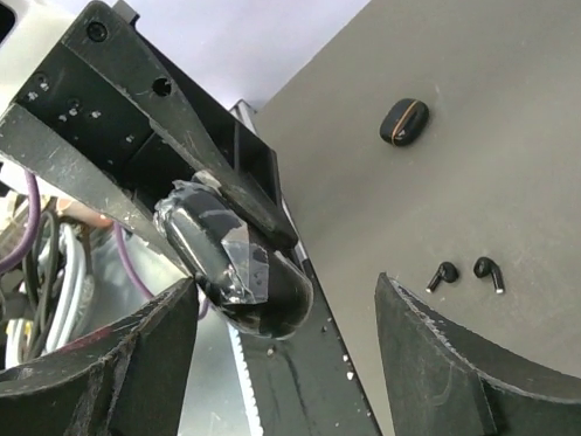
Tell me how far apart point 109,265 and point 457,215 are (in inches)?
24.59

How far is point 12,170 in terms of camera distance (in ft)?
1.571

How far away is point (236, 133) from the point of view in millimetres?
212

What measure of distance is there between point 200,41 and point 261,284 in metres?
0.624

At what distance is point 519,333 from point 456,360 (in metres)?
0.296

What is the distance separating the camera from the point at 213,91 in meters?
0.741

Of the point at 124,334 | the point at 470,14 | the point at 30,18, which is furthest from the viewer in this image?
the point at 470,14

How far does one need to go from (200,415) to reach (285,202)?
0.874 ft

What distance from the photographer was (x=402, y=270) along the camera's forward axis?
425 mm

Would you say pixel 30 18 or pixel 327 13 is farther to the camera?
pixel 327 13

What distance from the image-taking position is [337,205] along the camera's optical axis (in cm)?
51.8

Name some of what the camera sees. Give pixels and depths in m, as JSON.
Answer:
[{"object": "case", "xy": [405, 123], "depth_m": 0.475}]

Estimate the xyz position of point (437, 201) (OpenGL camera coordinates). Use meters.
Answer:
(0.140, 0.015, -0.432)

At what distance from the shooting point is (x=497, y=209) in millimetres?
389

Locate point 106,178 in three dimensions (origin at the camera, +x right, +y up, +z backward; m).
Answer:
(-0.073, 0.016, -0.182)

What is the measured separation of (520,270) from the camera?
35.4 centimetres

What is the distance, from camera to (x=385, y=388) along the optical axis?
38.7 cm

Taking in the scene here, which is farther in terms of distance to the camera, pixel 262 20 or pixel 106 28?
pixel 262 20
